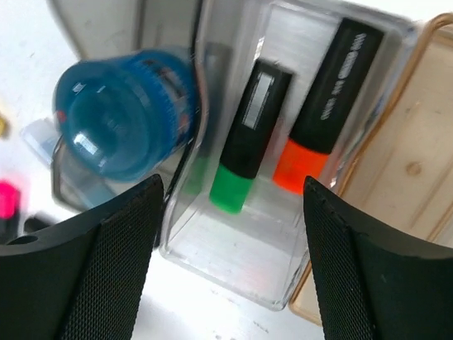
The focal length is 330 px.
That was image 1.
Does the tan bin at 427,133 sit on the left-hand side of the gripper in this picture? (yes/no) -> no
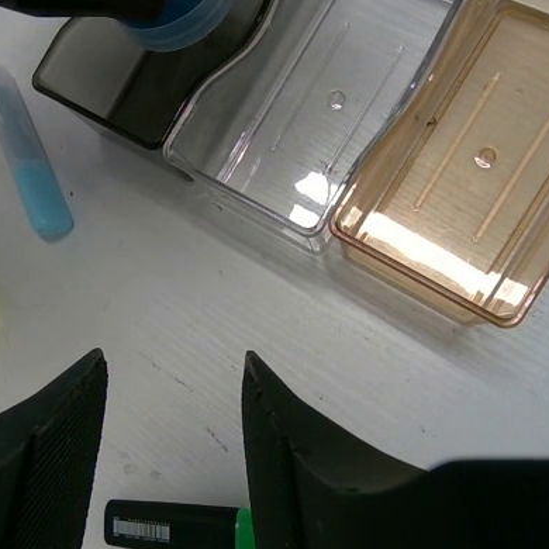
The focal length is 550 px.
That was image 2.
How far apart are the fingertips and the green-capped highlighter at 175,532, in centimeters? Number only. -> 16.3
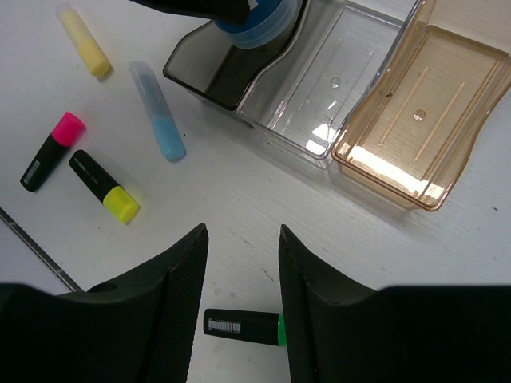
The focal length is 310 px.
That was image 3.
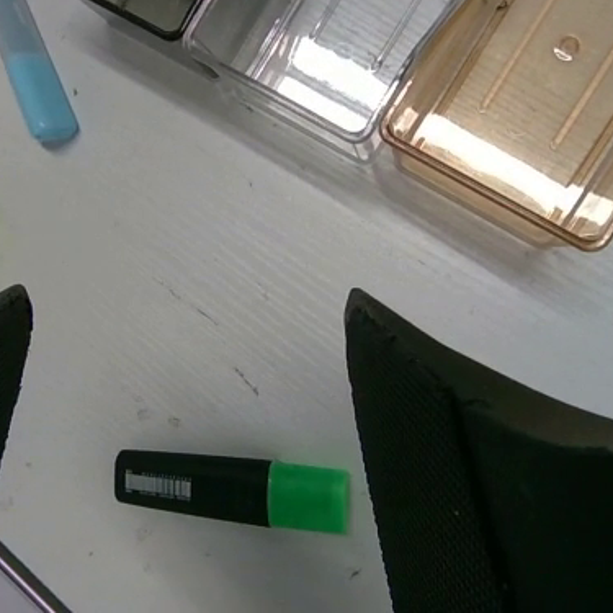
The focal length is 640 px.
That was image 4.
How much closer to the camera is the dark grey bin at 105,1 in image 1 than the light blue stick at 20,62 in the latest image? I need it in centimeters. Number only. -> 10.1
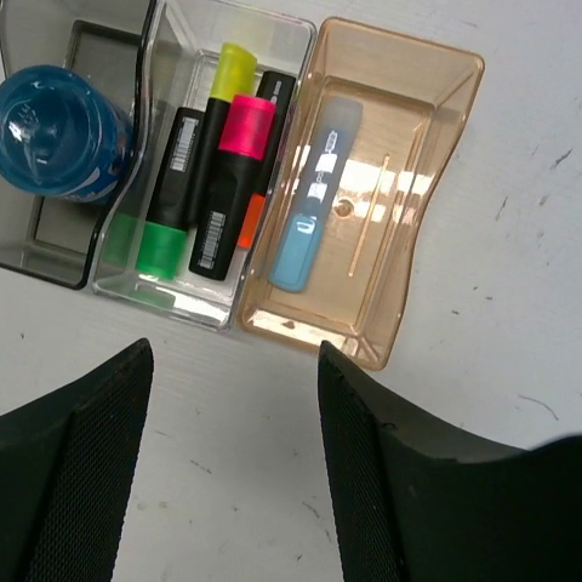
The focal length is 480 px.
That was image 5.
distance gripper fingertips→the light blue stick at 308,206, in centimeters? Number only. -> 15.6
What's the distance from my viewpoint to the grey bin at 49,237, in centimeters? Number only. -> 31.6
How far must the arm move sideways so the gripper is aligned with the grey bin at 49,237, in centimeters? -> left: 13.2
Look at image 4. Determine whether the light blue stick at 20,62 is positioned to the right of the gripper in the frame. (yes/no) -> no
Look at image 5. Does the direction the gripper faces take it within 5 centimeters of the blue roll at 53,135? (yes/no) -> no
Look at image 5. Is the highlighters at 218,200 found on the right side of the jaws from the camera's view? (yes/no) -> no
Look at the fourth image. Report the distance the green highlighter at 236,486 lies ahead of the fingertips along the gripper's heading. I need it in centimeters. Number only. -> 0.5
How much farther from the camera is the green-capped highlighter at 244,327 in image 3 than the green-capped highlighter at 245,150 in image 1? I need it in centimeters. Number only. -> 7.6
